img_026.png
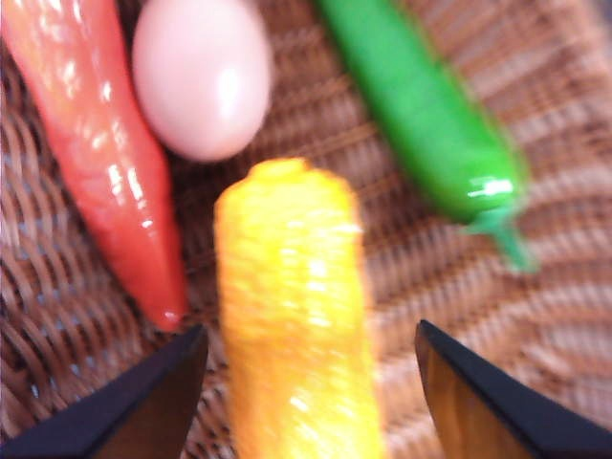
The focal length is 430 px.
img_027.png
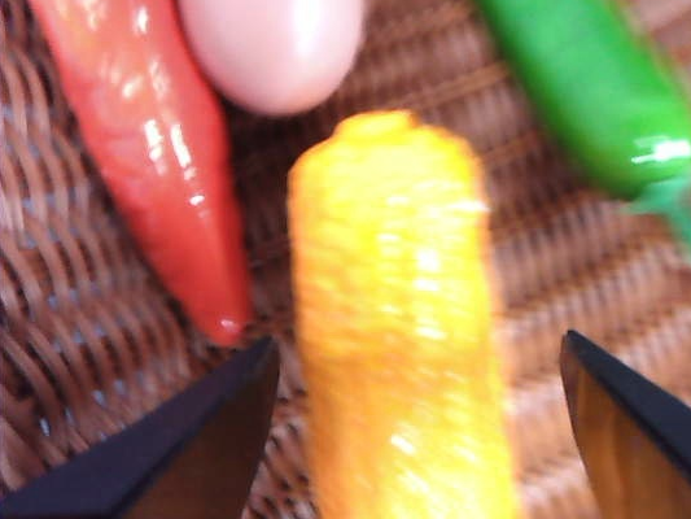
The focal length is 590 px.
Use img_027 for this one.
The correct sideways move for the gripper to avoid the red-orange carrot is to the right.
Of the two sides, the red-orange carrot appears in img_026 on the left.
